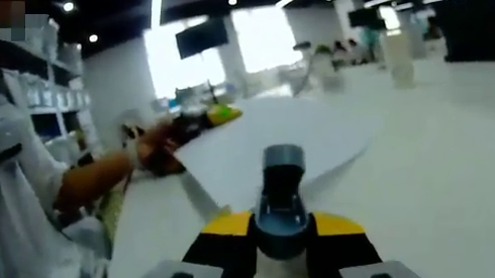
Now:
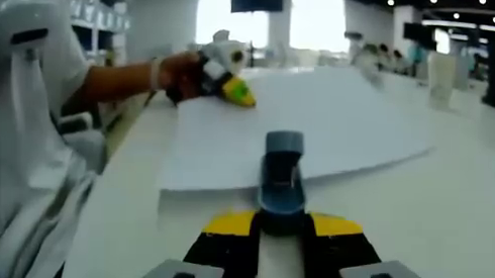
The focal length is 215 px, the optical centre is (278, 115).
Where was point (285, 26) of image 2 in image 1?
[236, 55]
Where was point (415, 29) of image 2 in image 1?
[360, 15]
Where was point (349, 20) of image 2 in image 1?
[294, 29]
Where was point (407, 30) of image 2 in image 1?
[353, 19]
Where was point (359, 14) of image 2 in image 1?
[302, 19]
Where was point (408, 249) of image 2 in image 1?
[414, 247]
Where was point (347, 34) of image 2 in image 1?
[296, 47]
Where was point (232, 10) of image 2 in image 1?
[182, 56]
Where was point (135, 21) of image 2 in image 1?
[94, 94]
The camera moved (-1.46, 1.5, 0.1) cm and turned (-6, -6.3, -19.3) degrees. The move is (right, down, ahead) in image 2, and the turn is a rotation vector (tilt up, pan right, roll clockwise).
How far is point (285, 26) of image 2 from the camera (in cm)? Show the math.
In image 1: (236, 55)
Lens distortion: too large to triangulate
Depth by eye ≈ 480.5 cm
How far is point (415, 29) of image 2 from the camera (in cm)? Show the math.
In image 1: (360, 15)
Lens distortion: too large to triangulate
Depth by eye ≈ 343.0 cm
